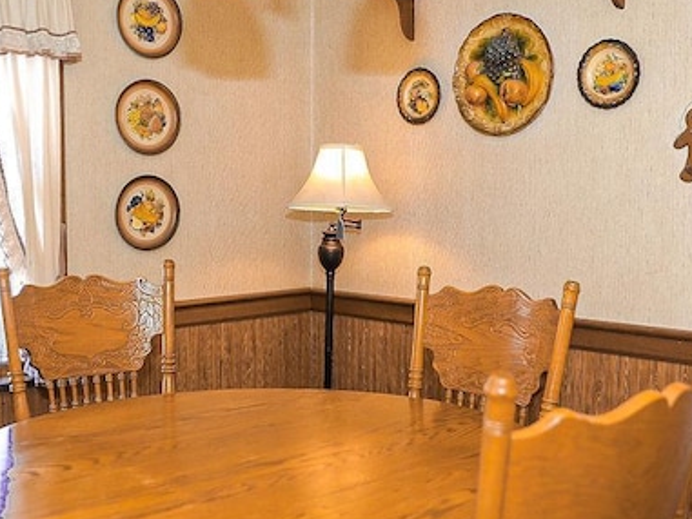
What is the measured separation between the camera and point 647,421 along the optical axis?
114 cm

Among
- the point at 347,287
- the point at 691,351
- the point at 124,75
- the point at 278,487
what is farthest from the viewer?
the point at 347,287

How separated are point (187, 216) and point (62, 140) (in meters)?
0.63

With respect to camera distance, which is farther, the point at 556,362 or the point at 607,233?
the point at 607,233

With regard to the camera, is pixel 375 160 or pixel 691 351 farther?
pixel 375 160

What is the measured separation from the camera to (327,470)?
5.62ft

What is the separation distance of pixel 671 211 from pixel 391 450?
1417mm

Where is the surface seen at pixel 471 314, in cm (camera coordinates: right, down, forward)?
(35, 16, 245)

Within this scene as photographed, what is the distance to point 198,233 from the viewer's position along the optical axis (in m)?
3.55

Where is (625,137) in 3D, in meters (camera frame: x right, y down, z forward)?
(0.92, -0.40, 2.86)

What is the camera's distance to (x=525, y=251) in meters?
3.16

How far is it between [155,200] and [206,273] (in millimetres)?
389

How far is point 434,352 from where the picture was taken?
2.52 m

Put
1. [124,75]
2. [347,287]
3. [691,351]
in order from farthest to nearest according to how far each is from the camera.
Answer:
[347,287] > [124,75] > [691,351]

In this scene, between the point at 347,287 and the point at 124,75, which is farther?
the point at 347,287

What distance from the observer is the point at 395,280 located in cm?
363

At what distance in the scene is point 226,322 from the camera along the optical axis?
3630 mm

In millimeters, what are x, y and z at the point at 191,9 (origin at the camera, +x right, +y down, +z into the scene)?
(-621, -1004, 3450)

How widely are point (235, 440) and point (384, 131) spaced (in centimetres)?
199

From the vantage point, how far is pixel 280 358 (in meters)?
3.86

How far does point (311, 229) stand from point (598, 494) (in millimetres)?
2953

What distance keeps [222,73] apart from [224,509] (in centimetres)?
242

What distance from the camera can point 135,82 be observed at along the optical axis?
3271mm
